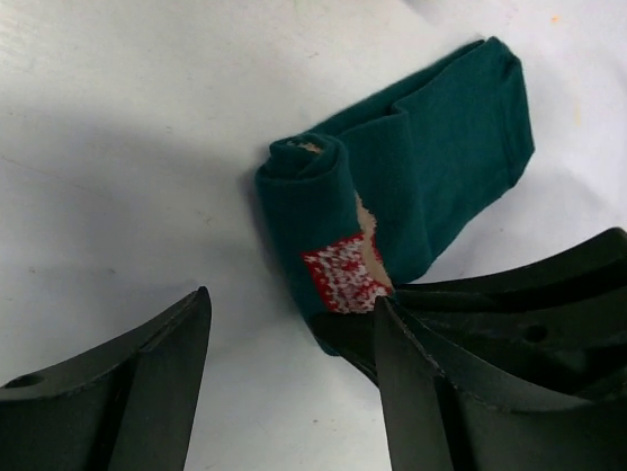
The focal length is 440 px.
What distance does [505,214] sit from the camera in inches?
10.67

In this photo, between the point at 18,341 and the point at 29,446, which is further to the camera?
the point at 18,341

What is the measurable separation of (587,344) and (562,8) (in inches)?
8.00

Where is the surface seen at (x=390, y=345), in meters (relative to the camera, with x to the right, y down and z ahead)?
(0.021, 0.029, 0.118)

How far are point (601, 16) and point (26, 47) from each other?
0.31 metres

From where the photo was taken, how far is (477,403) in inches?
2.44

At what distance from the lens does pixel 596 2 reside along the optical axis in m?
0.27

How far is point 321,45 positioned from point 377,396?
18.0 centimetres

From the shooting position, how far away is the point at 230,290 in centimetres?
16.8

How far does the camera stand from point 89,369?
0.266ft

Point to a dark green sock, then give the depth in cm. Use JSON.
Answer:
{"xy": [446, 157], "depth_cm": 21.7}

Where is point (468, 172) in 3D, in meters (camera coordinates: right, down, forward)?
(0.081, -0.033, 0.231)

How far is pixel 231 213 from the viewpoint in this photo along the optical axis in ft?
0.53

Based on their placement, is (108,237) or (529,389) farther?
(108,237)

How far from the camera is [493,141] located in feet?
0.78

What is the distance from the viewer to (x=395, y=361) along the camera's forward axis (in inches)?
4.34

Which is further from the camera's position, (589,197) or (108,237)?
(589,197)
